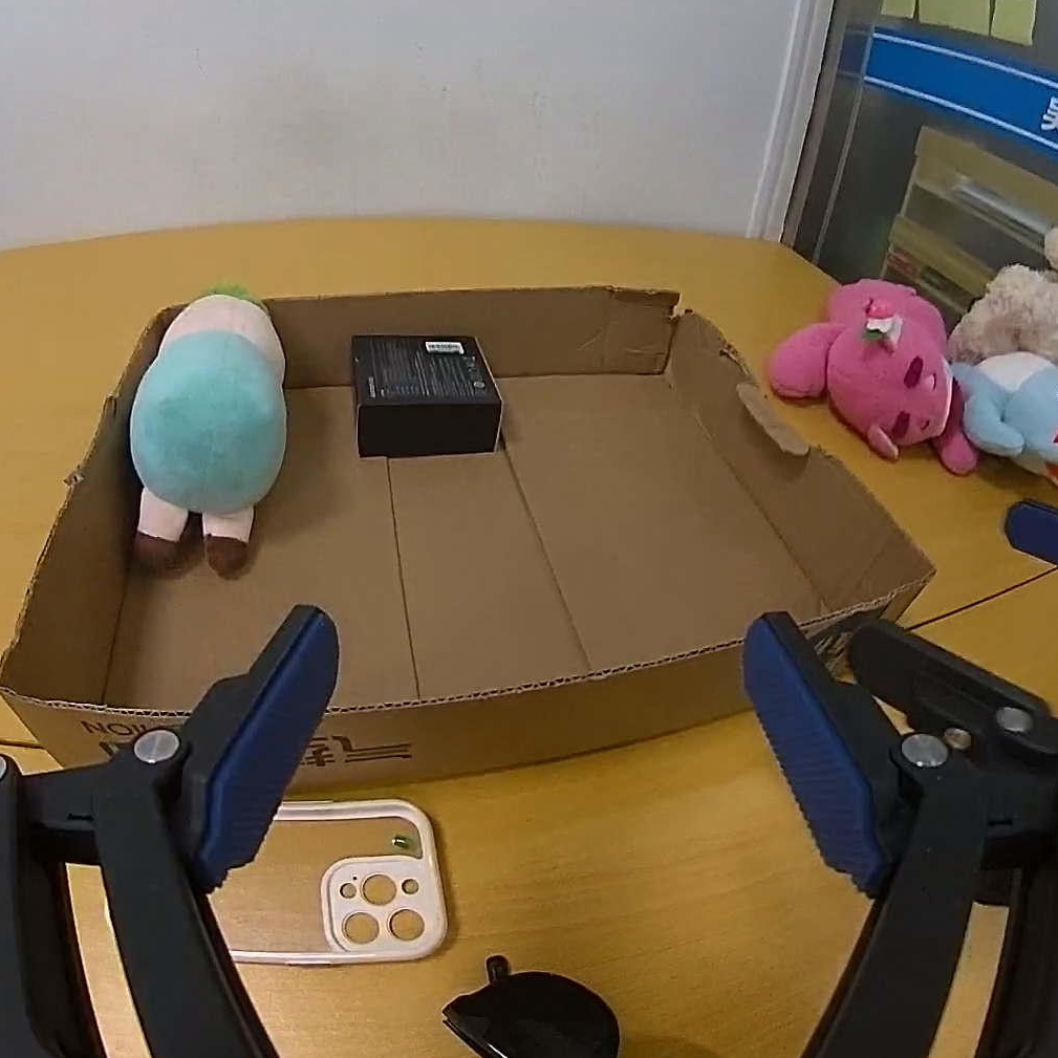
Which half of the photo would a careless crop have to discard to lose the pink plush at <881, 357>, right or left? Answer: right
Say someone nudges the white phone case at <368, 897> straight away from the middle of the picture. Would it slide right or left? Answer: left
